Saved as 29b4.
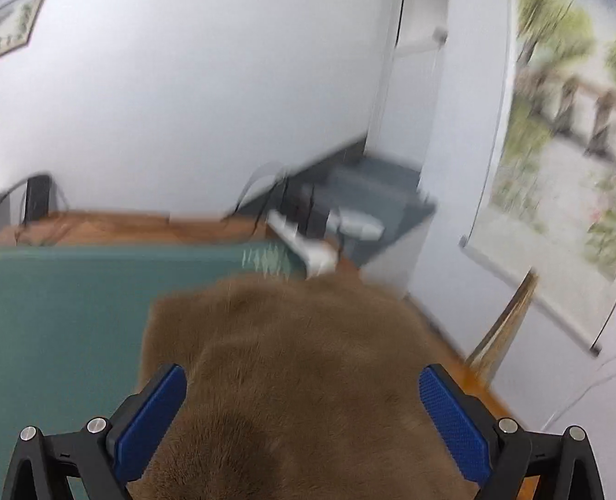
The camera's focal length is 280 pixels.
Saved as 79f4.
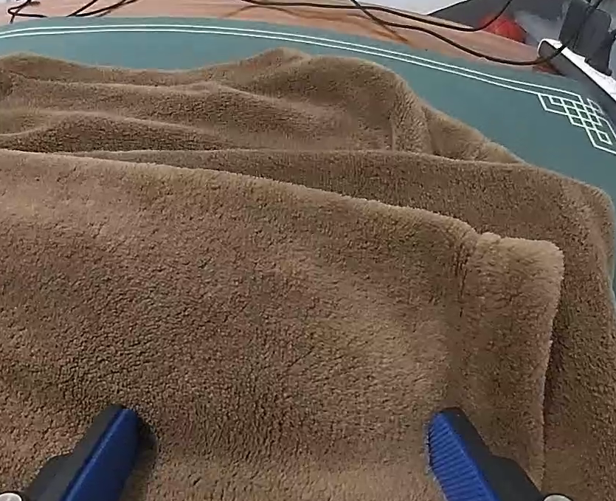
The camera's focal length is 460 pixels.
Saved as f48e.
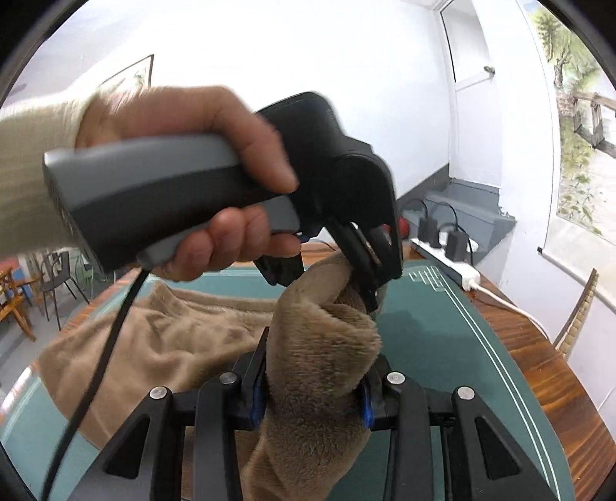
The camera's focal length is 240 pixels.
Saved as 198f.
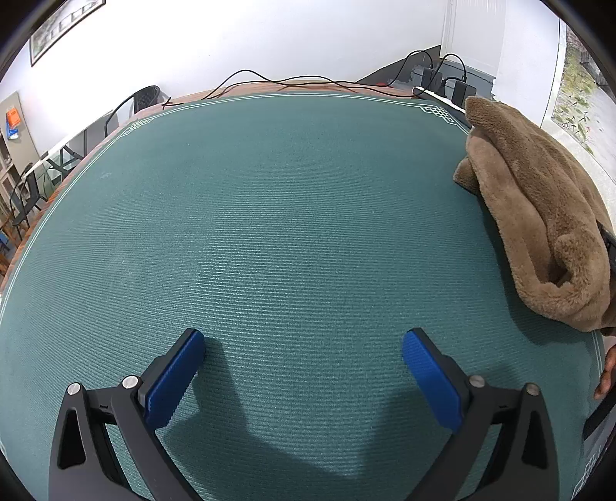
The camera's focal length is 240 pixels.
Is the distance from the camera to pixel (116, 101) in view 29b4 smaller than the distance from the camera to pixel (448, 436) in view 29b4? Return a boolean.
False
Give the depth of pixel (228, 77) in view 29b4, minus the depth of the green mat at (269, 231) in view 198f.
4.1 ft
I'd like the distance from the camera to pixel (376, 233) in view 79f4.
0.4 ft
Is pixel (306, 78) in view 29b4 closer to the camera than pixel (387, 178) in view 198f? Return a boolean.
False
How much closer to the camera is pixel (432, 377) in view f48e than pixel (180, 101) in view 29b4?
3.7 ft
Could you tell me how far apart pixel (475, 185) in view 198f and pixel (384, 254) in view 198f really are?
0.5 ft
